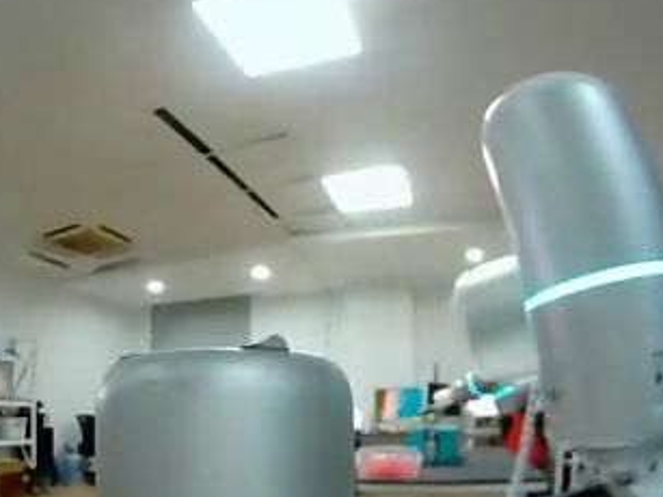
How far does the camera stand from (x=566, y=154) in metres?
0.201

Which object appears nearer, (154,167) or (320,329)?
(154,167)

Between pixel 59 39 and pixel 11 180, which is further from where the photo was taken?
pixel 11 180

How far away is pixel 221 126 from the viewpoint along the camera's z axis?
2672 millimetres

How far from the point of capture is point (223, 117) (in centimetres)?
259.4

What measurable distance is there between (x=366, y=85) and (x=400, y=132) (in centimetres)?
52.9

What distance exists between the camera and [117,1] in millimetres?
1632

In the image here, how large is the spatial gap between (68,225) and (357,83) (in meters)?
2.829

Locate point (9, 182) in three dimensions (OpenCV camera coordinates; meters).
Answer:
(-2.299, -0.636, 2.778)

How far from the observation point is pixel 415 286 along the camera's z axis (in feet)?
17.457

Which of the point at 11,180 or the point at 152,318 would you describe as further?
the point at 152,318

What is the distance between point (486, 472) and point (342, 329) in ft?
12.359

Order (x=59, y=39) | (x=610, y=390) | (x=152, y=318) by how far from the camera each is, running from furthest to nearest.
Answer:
(x=152, y=318) > (x=59, y=39) > (x=610, y=390)

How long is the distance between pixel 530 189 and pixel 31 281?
5.536 m

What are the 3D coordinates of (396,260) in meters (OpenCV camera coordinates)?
(0.681, 0.108, 4.808)

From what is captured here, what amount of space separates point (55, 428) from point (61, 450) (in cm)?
27.5

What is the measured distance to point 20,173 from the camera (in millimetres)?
2711

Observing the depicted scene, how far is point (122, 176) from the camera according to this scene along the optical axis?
3.032 m

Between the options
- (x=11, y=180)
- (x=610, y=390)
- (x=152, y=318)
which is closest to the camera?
(x=610, y=390)

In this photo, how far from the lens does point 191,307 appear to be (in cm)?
576.6

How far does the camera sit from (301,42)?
1989 millimetres

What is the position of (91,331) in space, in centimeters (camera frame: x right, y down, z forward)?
(-300.8, 96.2, 514.0)

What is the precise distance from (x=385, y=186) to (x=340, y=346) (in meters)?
2.386
